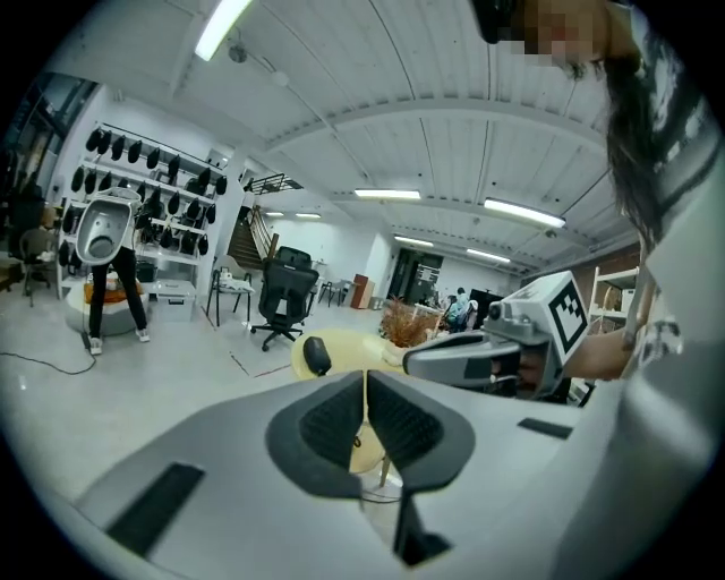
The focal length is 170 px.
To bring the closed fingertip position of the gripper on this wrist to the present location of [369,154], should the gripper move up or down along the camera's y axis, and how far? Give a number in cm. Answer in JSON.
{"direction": "up", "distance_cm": 211.9}

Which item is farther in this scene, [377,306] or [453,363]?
[377,306]

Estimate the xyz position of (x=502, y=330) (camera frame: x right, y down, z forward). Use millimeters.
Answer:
(145, 45, 147)

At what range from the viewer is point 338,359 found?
56.1 cm

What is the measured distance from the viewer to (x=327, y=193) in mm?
3810

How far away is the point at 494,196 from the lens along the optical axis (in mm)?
2158

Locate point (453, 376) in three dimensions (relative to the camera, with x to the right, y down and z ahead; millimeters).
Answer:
(68, 68, 112)

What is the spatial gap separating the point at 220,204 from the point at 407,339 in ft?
9.758

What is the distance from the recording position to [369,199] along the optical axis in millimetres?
3500

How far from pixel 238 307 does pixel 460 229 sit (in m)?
4.981

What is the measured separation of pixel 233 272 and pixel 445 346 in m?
2.545

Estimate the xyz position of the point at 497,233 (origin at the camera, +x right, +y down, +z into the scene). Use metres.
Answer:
(3.126, -1.240, 3.278)

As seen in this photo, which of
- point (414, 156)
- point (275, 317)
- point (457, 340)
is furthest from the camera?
point (414, 156)

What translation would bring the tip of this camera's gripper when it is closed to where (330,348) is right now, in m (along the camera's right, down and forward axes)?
(-0.135, 0.181, 0.514)

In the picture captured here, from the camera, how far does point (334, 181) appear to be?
3382mm

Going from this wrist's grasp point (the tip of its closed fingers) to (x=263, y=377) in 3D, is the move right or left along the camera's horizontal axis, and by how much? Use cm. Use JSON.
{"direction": "left", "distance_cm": 83.0}

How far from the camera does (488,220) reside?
9.563 ft

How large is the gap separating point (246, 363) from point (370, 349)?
1266 millimetres

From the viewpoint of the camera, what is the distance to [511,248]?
11.904ft

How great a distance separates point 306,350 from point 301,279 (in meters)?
1.119

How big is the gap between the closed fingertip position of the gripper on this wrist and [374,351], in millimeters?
637

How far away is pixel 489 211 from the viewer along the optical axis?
2.487m

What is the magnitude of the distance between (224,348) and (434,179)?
3.588m

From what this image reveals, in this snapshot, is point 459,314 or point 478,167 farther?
point 459,314

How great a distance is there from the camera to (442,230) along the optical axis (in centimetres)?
440.1

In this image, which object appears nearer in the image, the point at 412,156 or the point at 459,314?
the point at 412,156

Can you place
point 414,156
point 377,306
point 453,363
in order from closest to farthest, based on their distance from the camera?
point 453,363
point 414,156
point 377,306
